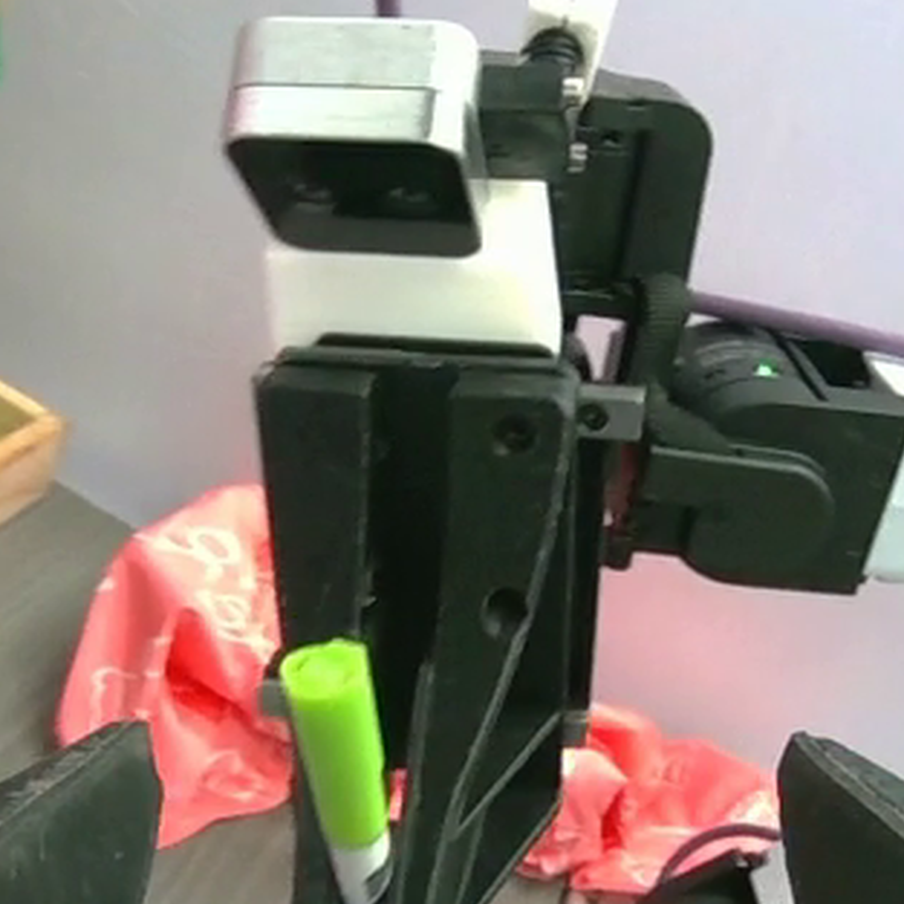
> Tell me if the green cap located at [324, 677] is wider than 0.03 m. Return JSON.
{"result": false}
